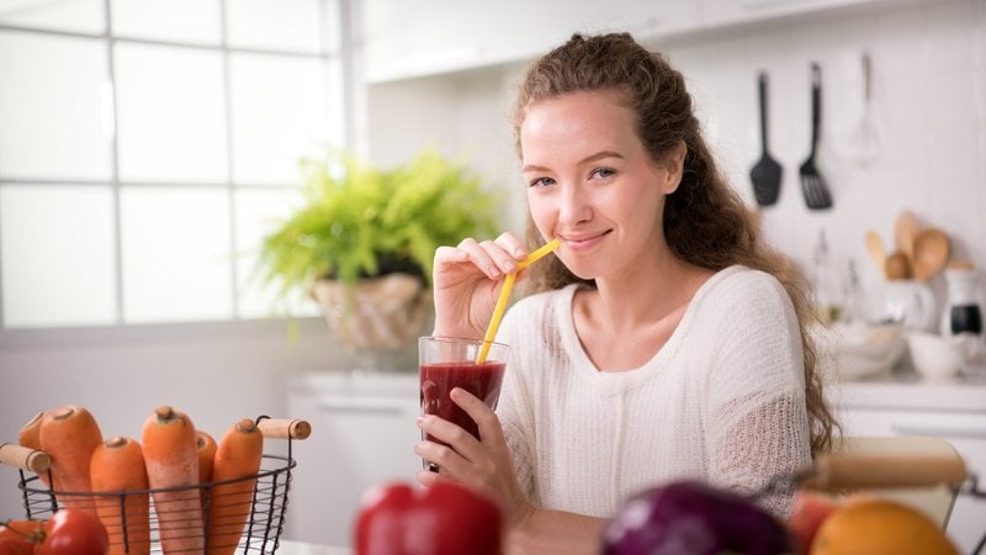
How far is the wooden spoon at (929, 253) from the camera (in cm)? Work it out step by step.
Edge pixels: (928, 226), (928, 280)
Real size across the view: about 15.3 cm
Size in the image = 280 - 226 = 54 px
Focal length: about 1120 px
Distance from the camera = focal length * real size / size in the image = 1120 * 15.3 / 54 = 317.3 cm
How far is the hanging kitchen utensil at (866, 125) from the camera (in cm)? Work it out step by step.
Edge pixels: (870, 54), (854, 166)
Real size across the view: about 33.3 cm
Size in the image = sqrt((870 - 854)^2 + (166 - 54)^2) = 113 px
Distance from the camera = focal length * real size / size in the image = 1120 * 33.3 / 113 = 330.1 cm
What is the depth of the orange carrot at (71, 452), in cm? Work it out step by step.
Edge pixels: (78, 406), (67, 508)
Real size across the view: about 10.1 cm
Size in the image = sqrt((78 - 67)^2 + (508 - 406)^2) = 103 px
Distance from the camera = focal length * real size / size in the image = 1120 * 10.1 / 103 = 109.8 cm
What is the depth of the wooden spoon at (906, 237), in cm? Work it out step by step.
Edge pixels: (912, 212), (899, 251)
Real size across the view: about 12.1 cm
Size in the image = sqrt((912 - 899)^2 + (251 - 212)^2) = 41 px
Distance from the camera = focal length * real size / size in the image = 1120 * 12.1 / 41 = 330.5 cm
